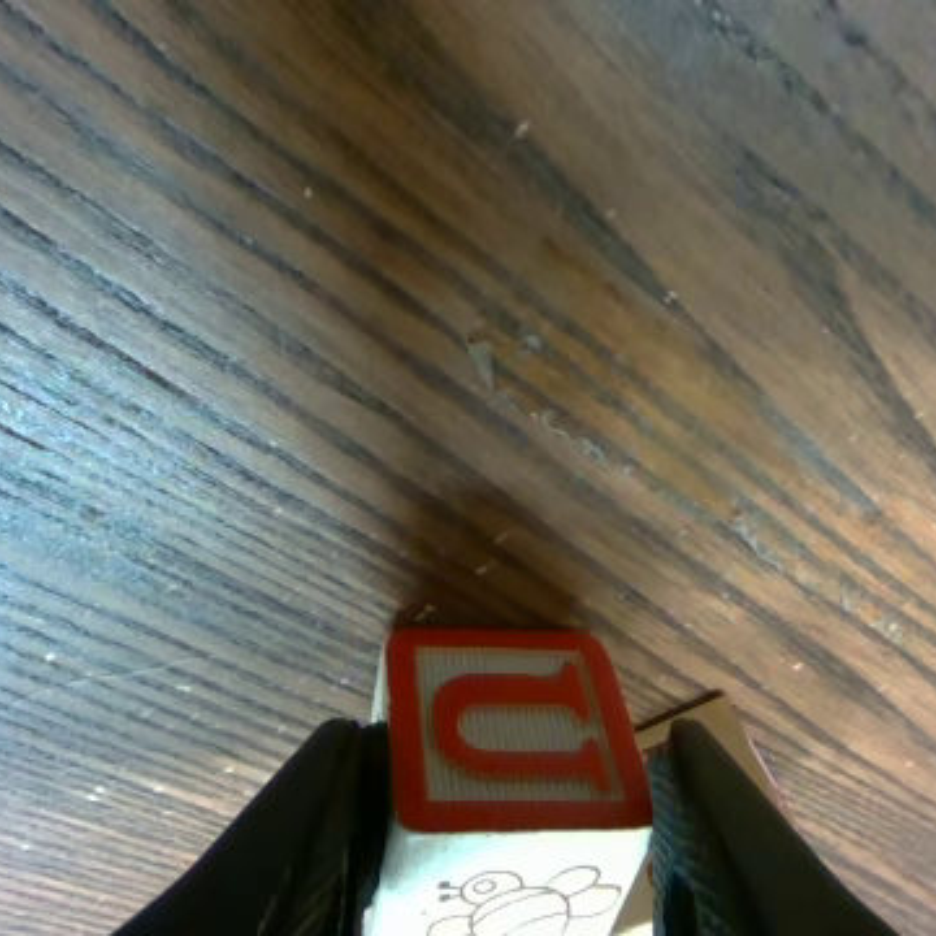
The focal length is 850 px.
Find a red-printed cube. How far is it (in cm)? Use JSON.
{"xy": [513, 742], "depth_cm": 9.3}
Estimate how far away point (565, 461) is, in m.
0.10
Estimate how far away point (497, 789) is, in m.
0.09
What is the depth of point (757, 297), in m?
0.09
